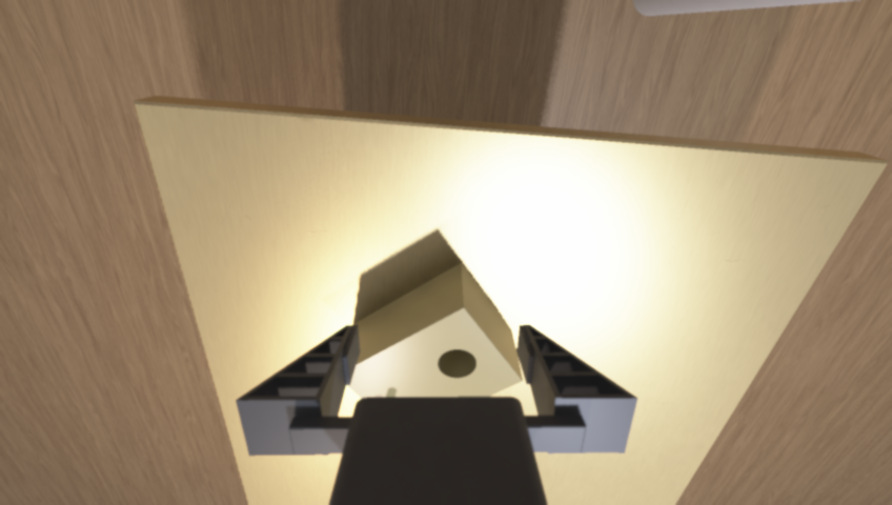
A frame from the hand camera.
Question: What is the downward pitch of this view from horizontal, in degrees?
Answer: around 61°

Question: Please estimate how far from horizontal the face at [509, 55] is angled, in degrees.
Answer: around 0°

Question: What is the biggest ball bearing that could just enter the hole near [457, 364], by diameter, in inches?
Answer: around 1.2 inches

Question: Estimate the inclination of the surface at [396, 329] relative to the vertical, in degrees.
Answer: around 0°

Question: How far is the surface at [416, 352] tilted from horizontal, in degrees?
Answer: around 0°

